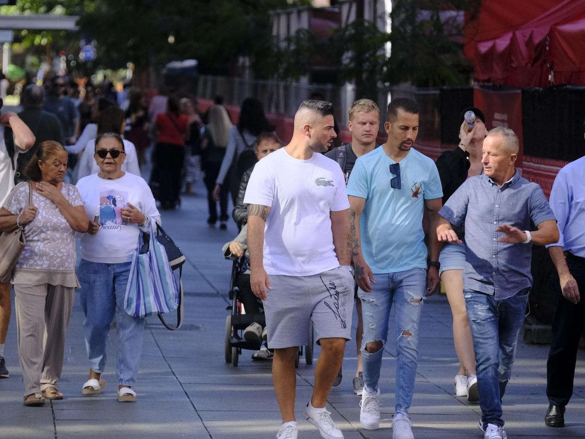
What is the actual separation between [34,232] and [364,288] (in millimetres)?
2313

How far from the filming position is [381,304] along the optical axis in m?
13.3

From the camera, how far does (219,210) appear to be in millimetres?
39056

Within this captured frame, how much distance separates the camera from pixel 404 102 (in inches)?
527

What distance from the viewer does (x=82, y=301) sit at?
1494 centimetres

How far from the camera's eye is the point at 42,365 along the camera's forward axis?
47.7 ft

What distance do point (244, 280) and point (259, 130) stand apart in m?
7.58

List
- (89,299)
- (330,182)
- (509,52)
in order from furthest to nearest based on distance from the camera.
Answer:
(509,52) → (89,299) → (330,182)

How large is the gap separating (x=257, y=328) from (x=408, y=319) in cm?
337

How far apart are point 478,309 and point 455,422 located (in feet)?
5.00

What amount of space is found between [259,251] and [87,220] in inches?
92.0

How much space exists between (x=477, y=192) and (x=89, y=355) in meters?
3.16

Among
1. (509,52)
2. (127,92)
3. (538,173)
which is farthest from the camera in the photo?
(127,92)

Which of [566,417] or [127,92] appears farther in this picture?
[127,92]

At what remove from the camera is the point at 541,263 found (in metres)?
20.8

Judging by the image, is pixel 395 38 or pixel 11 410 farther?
pixel 395 38

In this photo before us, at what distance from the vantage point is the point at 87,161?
61.6 feet

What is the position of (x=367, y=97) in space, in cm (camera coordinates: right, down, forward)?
(111, -180, 3522)

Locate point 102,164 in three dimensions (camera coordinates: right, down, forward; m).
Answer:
(-1.17, -0.33, 14.60)

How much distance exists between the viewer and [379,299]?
522 inches

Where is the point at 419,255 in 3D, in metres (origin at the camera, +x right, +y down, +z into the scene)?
(0.70, 0.20, 13.19)

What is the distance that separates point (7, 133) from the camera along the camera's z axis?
16159mm
